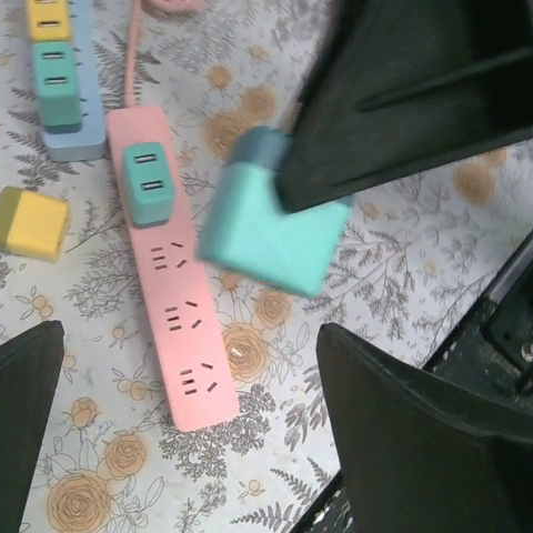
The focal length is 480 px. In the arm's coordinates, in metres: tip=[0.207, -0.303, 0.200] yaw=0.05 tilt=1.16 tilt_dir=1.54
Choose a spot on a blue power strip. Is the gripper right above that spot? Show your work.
Blue power strip: at (79, 144)
Where the gripper would land: (146, 374)
Gap right in the image ≈ -0.054 m
Gap up in the image ≈ 0.155 m
Image right, in the arm's axes = (cos(yaw), sin(yaw)) = (cos(0.05), sin(0.05)) = (0.999, 0.050)
Image up, in the arm's axes = (-sin(yaw), cos(yaw)) = (-0.050, 0.999)
Move = gap right × image right + gap up × image up = -0.054 × (0.999, 0.050) + 0.155 × (-0.050, 0.999) = (-0.062, 0.152) m
Target = tip + move = (0.207, -0.303) + (-0.062, 0.152) = (0.145, -0.151) m
Length of the move = √((-0.062)² + 0.152²) = 0.164 m
Lined up (within 0.02 m)? 0.164 ≥ 0.02, so no
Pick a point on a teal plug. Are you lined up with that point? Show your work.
Teal plug: at (269, 243)
Where the gripper would land: (146, 374)
Gap right in the image ≈ 0.022 m
Gap up in the image ≈ 0.026 m
Image right, in the arm's axes = (cos(yaw), sin(yaw)) = (cos(0.05), sin(0.05)) = (0.999, 0.050)
Image up, in the arm's axes = (-sin(yaw), cos(yaw)) = (-0.050, 0.999)
Move = gap right × image right + gap up × image up = 0.022 × (0.999, 0.050) + 0.026 × (-0.050, 0.999) = (0.021, 0.027) m
Target = tip + move = (0.207, -0.303) + (0.021, 0.027) = (0.228, -0.276) m
Length of the move = √(0.021² + 0.027²) = 0.034 m
Lined up (within 0.02 m)? 0.034 ≥ 0.02, so no
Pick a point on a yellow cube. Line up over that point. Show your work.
Yellow cube: at (30, 227)
Where the gripper would land: (146, 374)
Gap right in the image ≈ -0.081 m
Gap up in the image ≈ 0.092 m
Image right, in the arm's axes = (cos(yaw), sin(yaw)) = (cos(0.05), sin(0.05)) = (0.999, 0.050)
Image up, in the arm's axes = (-sin(yaw), cos(yaw)) = (-0.050, 0.999)
Move = gap right × image right + gap up × image up = -0.081 × (0.999, 0.050) + 0.092 × (-0.050, 0.999) = (-0.086, 0.088) m
Target = tip + move = (0.207, -0.303) + (-0.086, 0.088) = (0.121, -0.215) m
Length of the move = √((-0.086)² + 0.088²) = 0.123 m
Lined up to begin with (within 0.02 m)? 0.123 ≥ 0.02, so no
